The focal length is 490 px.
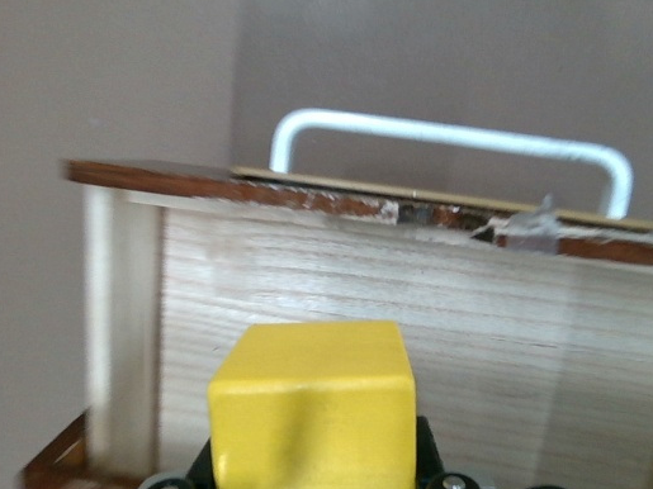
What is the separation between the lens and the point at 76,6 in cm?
37.5

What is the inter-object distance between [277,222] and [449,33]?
19.2 cm

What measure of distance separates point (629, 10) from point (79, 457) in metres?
0.432

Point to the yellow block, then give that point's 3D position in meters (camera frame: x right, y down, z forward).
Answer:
[312,435], at (-0.003, 0.047, 0.120)

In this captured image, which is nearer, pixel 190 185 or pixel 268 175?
pixel 190 185

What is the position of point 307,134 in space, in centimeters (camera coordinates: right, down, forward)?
(-1.4, -8.2, 37.5)

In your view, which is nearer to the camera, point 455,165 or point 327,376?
point 327,376

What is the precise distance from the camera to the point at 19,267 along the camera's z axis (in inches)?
17.03

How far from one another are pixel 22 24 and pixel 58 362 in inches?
11.01

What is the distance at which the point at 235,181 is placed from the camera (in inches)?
7.80

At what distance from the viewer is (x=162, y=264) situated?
0.282m

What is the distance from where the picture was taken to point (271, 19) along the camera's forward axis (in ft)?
1.176

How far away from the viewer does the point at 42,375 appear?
0.455 meters

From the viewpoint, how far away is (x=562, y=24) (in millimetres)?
332

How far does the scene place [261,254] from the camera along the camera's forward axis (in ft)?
0.902

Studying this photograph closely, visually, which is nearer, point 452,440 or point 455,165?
point 452,440

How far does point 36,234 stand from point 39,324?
0.082 meters

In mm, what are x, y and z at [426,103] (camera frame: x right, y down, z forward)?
(74, -103, 358)
